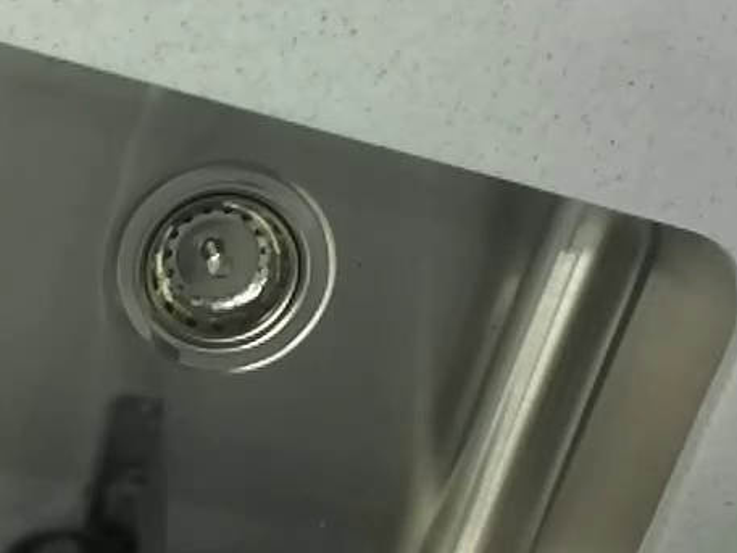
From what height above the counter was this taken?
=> 17.2 inches
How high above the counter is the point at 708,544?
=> 0.0 inches
